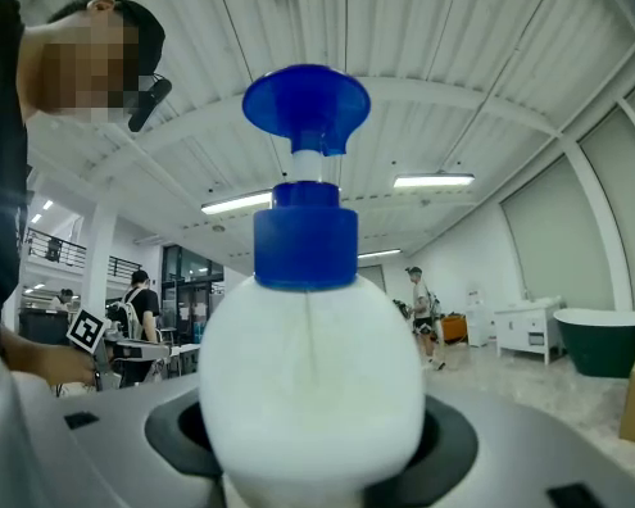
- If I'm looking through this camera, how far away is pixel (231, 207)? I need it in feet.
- 7.5 ft.
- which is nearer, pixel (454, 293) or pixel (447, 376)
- Pixel (447, 376).
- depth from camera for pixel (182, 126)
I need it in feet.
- 4.2 ft.
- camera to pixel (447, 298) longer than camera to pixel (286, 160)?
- Yes.
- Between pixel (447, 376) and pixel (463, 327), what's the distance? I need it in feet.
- 6.7 ft.
